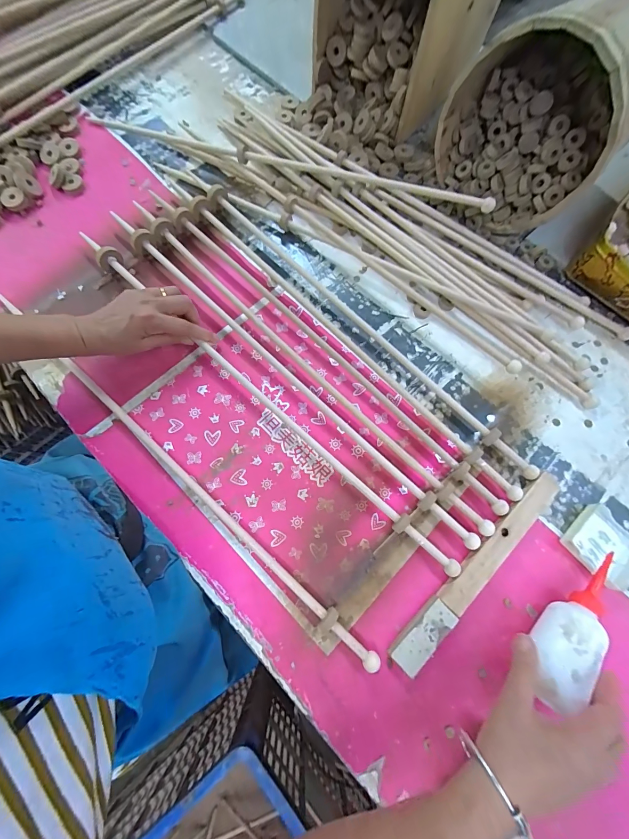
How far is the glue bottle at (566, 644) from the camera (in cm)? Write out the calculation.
Opposite edges: (612, 553), (561, 714)
Actual size ≈ 18.3 cm
Size in pixels = √((612 − 561)² + (714 − 553)²) = 169 px
Focal length ≈ 320 px
Distance = focal length × actual size ÷ size in pixels = 320 × 18.3 ÷ 169 = 34.7 cm
